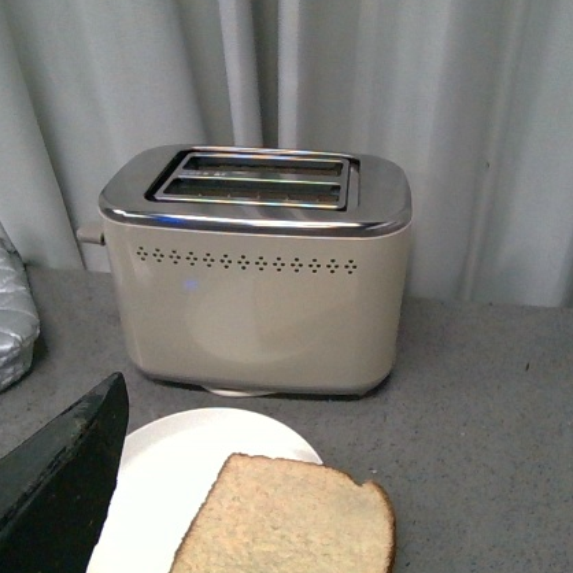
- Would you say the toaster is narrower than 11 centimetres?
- No
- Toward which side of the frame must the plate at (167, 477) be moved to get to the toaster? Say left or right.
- Right
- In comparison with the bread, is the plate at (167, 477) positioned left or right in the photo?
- Left
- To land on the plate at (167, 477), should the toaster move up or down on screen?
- Down
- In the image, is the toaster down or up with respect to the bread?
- Up
